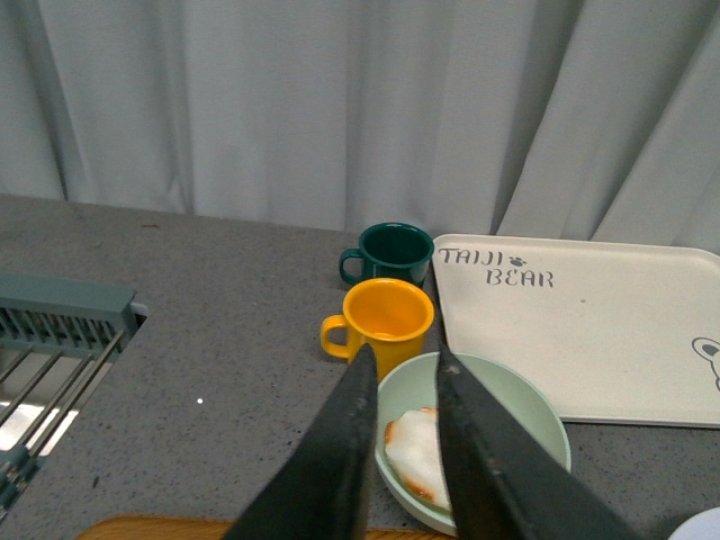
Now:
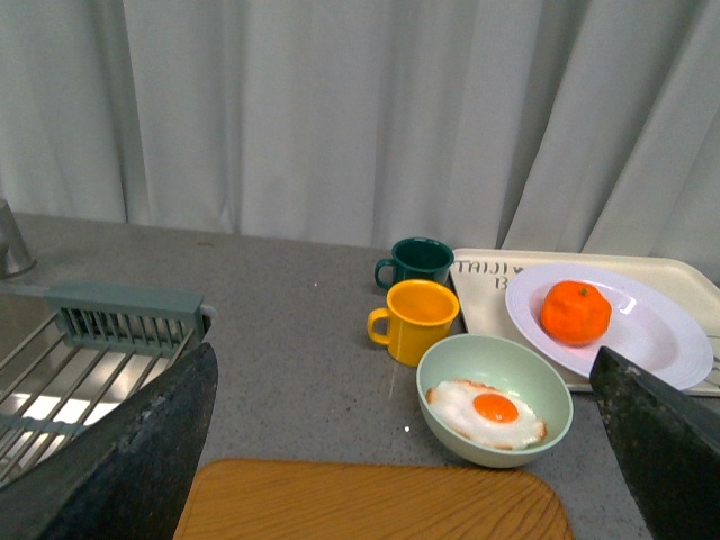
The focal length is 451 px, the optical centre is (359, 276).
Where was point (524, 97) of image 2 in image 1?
[527, 49]
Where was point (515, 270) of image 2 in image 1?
[512, 261]
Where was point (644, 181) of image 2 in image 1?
[670, 156]
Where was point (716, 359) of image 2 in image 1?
out of view
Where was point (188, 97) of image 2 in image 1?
[116, 48]
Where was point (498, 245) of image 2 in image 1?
[493, 230]
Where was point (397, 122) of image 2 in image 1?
[371, 80]
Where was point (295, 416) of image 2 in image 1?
[221, 453]
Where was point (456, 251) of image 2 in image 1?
[440, 238]
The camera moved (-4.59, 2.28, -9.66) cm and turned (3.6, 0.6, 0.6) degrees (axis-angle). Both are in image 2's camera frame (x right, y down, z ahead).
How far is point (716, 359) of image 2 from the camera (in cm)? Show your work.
Same point in image 1: out of view, so can't triangulate
Depth ≈ 52.0 cm
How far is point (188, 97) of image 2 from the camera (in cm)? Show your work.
Same point in image 1: (116, 48)
Lens distortion: small
Corrected for the turn = (116, 48) rotated by (-3.6, -0.6, -0.6) degrees = (115, 84)
Disparity in x = 115 − 188 = -73 px
Pixels from centre = 115 − 359 = -244 px
Depth = (focal length × move right − pixels from centre × move ahead) ÷ disparity = (451 × (-4.59) − (-244) × (-9.66)) ÷ (-73) = (-2070.09 − 2357.04) ÷ (-73) = -4427.13 ÷ (-73) = 60.6 cm
